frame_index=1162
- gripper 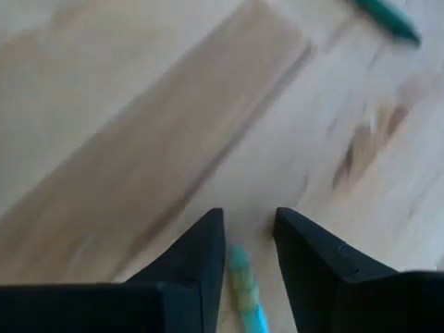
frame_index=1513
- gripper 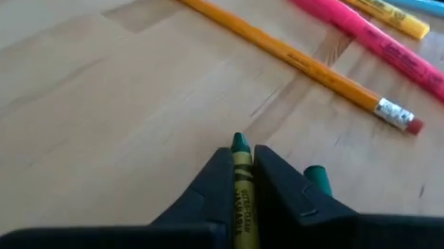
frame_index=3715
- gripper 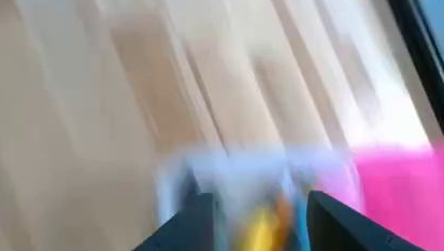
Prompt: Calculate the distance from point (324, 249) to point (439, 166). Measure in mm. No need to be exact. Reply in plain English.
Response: That's roughly 260 millimeters.

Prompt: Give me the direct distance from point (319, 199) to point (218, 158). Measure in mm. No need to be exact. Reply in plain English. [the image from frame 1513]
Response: That's roughly 35 millimeters.

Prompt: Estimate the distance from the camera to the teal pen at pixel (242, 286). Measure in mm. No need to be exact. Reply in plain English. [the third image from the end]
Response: Maybe 101 millimeters.

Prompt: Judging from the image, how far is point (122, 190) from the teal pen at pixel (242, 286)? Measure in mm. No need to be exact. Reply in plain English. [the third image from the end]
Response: Looks like 53 millimeters.

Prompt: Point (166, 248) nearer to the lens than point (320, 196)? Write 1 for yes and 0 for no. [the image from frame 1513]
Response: 1

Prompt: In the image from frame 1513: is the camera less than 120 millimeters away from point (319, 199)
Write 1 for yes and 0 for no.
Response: 1

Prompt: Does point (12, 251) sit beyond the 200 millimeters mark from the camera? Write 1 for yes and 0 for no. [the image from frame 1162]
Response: 0

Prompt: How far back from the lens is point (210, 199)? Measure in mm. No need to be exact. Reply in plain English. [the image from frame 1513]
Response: Estimated at 69 millimeters.

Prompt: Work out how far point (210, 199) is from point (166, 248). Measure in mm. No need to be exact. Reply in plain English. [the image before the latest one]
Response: Best guess: 33 millimeters.

